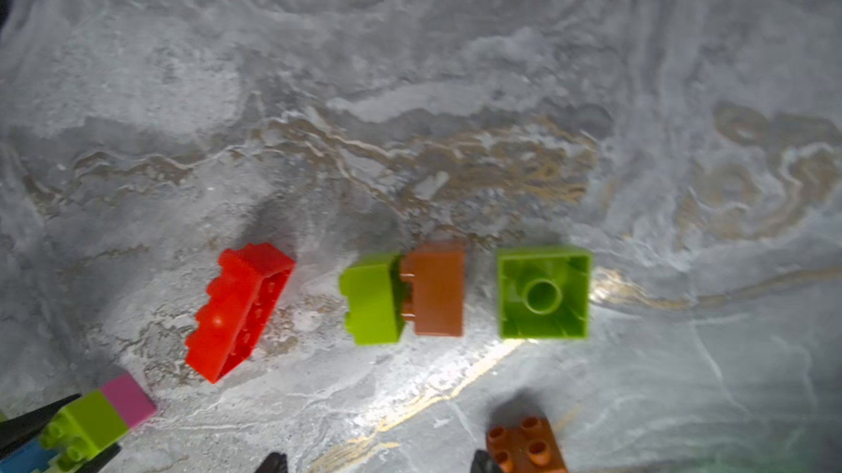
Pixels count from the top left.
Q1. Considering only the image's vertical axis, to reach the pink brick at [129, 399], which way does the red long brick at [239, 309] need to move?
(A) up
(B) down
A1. (B)

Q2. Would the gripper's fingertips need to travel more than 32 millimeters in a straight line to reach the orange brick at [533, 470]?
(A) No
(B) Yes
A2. (B)

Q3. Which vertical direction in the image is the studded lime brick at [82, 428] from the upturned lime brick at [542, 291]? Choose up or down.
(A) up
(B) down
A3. (B)

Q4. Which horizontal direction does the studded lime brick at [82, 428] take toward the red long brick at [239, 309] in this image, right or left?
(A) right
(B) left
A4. (A)

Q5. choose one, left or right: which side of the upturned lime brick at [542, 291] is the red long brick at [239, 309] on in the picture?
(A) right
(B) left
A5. (B)

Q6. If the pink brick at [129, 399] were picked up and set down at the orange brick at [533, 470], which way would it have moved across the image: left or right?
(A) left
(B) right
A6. (B)

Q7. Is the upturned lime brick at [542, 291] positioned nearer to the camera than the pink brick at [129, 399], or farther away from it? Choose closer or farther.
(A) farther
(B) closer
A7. (B)

